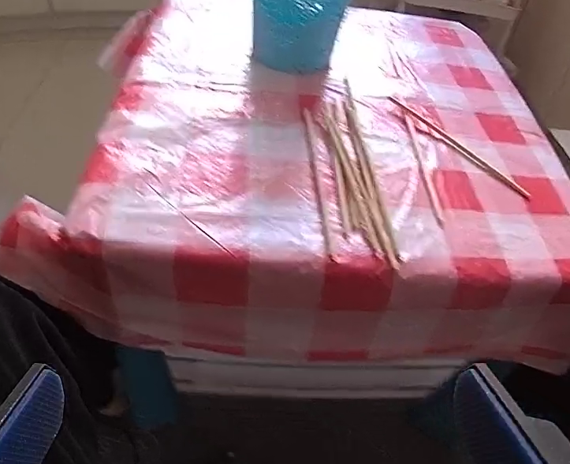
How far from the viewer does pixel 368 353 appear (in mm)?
431

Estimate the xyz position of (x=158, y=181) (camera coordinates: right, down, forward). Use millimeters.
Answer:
(-106, -43, 400)

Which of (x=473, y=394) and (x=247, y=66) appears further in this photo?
(x=247, y=66)

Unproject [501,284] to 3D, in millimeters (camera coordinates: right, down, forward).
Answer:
(183, 44, 382)

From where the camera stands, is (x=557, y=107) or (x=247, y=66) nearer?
(x=247, y=66)

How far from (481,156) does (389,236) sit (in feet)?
0.595

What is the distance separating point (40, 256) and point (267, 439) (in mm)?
463

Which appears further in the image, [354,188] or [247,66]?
[247,66]

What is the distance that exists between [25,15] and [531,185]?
155.2cm

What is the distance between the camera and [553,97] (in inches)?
46.63

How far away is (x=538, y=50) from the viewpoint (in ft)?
4.031

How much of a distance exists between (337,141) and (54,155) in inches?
31.65

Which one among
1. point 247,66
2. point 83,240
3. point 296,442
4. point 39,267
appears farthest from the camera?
point 296,442

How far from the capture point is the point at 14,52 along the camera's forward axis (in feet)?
4.202

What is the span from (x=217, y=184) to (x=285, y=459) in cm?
46.2

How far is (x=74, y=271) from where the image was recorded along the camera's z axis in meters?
0.364

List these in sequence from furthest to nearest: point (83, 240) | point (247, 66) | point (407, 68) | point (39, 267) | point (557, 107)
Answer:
point (557, 107) → point (407, 68) → point (247, 66) → point (39, 267) → point (83, 240)

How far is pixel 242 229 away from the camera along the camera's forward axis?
0.378 m

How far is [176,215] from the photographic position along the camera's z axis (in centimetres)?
37.7

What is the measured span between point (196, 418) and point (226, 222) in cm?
43.0

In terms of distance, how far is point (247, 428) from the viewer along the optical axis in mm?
690

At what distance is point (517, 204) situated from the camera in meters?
0.448

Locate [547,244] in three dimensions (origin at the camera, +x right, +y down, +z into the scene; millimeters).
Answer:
(251, 11, 416)
